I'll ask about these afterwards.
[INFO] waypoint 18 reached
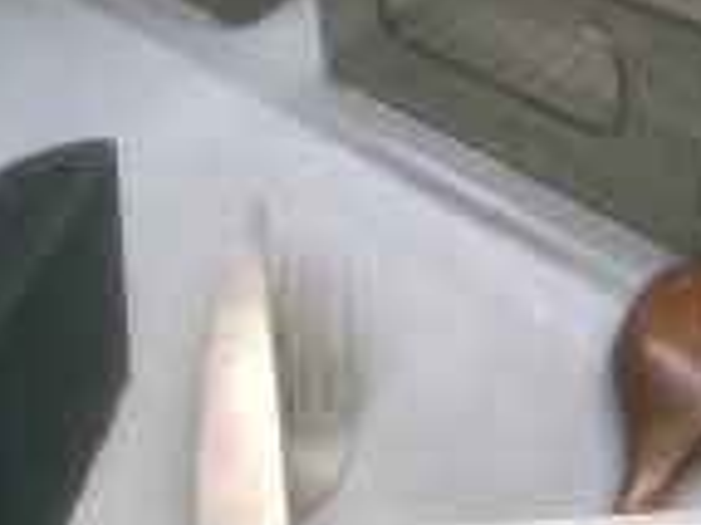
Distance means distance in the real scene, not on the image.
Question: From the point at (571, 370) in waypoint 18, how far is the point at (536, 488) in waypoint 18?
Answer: 3.5 cm

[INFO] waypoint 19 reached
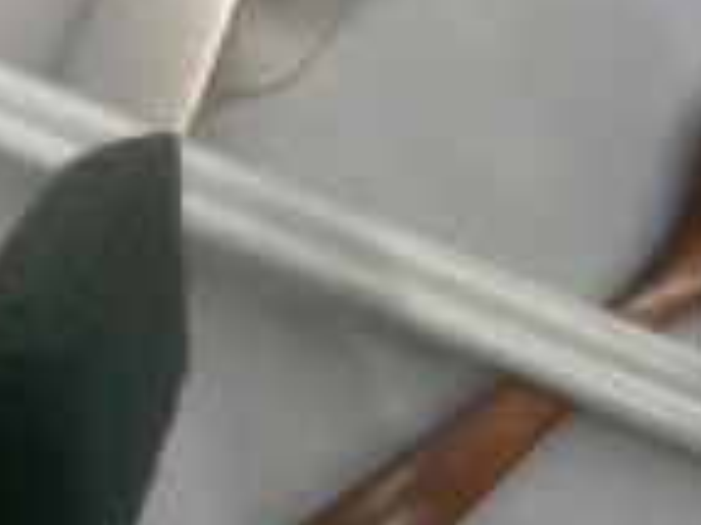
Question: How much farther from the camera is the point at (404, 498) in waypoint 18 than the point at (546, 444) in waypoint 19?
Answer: 8.7 cm

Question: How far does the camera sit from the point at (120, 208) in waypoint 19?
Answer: 8.5 cm

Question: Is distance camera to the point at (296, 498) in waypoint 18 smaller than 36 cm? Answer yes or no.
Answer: yes

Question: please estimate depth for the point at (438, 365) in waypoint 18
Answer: 28.1 cm

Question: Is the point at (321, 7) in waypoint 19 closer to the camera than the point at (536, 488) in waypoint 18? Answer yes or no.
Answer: yes

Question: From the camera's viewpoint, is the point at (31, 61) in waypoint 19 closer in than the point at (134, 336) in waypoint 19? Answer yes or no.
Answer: no

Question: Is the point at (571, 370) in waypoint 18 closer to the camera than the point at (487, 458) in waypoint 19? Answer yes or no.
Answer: no

